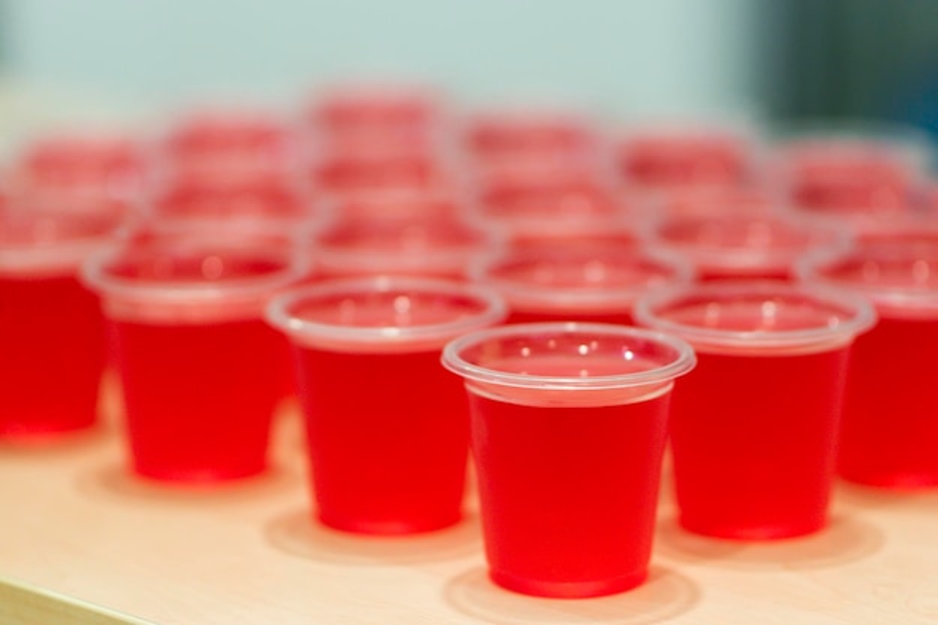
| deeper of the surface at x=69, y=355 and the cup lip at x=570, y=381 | the surface at x=69, y=355 |
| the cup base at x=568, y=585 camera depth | 58.6 cm |
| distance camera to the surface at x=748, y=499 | 62.7 cm |
